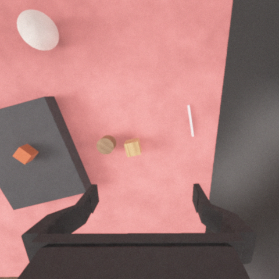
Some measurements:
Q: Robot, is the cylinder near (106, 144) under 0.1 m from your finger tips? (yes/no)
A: No.
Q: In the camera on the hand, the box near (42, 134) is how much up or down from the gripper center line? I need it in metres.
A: up: 0.003
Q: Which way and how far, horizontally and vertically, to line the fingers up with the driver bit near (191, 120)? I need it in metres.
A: right: 0.084; up: 0.025
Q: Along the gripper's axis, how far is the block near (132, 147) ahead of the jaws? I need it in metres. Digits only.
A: 0.190
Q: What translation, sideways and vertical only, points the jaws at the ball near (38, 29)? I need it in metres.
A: left: 0.173; up: 0.176
